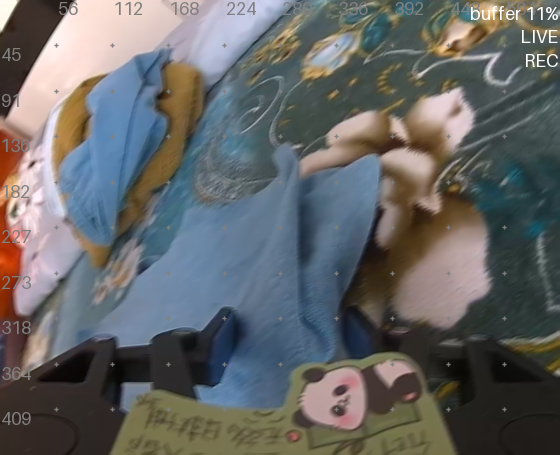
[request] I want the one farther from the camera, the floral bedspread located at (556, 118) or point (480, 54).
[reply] point (480, 54)
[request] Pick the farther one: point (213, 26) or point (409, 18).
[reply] point (213, 26)
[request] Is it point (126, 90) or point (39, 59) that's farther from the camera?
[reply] point (39, 59)
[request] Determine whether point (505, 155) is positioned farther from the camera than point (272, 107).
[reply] no
